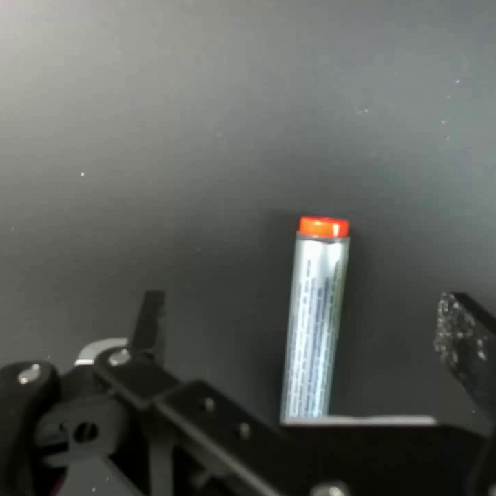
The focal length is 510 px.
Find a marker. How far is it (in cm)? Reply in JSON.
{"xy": [315, 317], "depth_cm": 18.0}
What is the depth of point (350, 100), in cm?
18.5
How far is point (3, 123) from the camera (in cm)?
19.0
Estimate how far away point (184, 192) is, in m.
0.192
